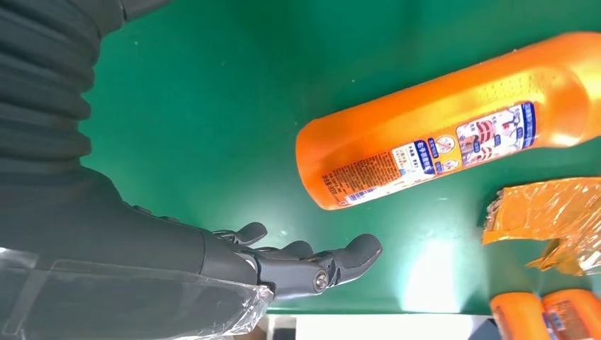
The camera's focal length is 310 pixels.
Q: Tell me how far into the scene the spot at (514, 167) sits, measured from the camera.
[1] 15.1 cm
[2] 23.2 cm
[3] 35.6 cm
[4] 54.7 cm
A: [3] 35.6 cm
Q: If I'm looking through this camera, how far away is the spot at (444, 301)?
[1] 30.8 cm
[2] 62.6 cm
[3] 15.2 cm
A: [2] 62.6 cm
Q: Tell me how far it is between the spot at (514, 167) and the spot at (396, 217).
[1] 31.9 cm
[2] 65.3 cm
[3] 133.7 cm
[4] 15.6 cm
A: [4] 15.6 cm
